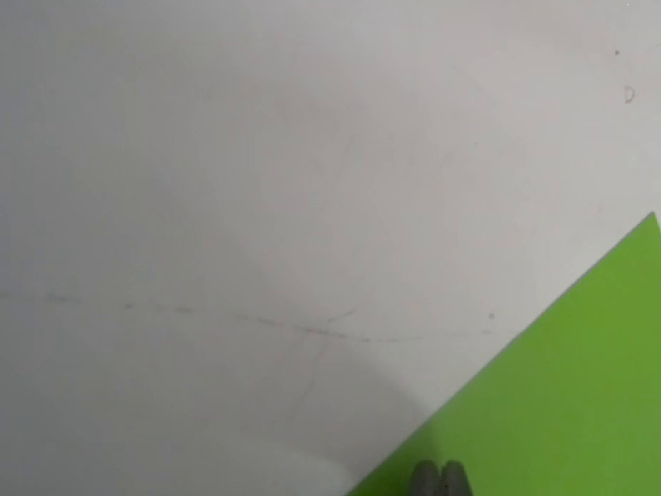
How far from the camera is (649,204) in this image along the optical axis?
0.118 metres

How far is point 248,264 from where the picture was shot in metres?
0.085

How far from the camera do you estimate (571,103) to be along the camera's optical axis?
106 mm

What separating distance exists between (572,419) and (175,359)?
0.299 ft

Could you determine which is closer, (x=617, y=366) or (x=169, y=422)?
(x=169, y=422)

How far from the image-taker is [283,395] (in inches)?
3.47

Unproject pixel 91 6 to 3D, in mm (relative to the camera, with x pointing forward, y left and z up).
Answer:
(75, 32, 32)

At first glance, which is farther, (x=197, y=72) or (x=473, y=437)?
(x=473, y=437)

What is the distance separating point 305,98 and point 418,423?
0.206 feet

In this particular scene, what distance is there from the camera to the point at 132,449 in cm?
8.1

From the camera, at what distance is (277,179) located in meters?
0.085

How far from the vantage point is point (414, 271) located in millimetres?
95

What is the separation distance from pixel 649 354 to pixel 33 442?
0.443 ft

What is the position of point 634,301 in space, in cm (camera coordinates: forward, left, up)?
(11.7, -8.2, -1.4)

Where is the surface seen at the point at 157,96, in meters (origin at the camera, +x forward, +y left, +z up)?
(0.079, 0.025, 0.022)

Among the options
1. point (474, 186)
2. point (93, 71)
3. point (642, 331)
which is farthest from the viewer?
point (642, 331)

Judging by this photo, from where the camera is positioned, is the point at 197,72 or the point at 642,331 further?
the point at 642,331

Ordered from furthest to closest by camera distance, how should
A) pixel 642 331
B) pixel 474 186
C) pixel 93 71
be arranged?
pixel 642 331 > pixel 474 186 > pixel 93 71

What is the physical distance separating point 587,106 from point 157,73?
93 mm

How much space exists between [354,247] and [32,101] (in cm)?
5.0

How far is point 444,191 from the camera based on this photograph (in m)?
0.095

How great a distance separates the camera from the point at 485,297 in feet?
0.331

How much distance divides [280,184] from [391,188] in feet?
0.069
